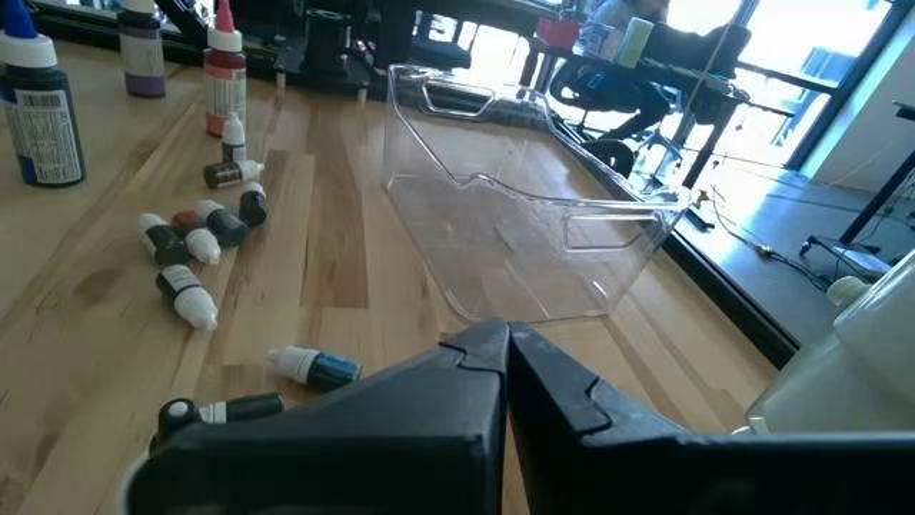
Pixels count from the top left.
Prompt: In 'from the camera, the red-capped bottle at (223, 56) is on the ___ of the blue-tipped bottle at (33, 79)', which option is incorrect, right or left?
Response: left

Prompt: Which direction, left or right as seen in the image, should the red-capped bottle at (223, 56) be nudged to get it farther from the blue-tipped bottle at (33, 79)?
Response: right

